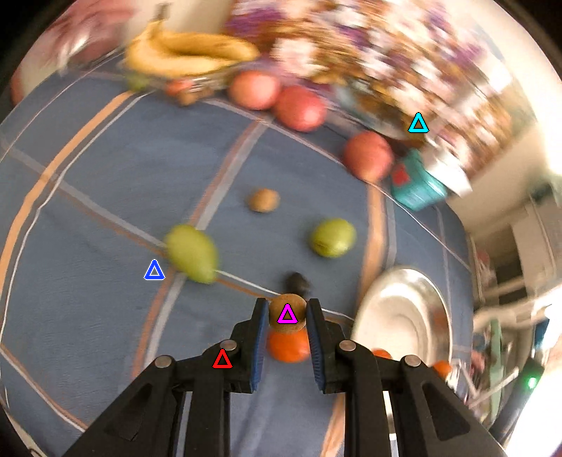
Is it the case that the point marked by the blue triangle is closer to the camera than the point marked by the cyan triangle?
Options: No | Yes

Yes

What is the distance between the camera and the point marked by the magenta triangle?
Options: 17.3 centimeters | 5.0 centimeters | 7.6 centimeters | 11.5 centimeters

11.5 centimeters

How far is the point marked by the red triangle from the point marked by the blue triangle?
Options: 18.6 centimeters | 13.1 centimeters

13.1 centimeters

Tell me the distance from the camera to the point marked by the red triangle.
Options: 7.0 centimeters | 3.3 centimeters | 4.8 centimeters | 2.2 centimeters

7.0 centimeters

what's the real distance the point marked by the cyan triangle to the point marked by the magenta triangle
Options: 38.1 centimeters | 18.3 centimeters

38.1 centimeters

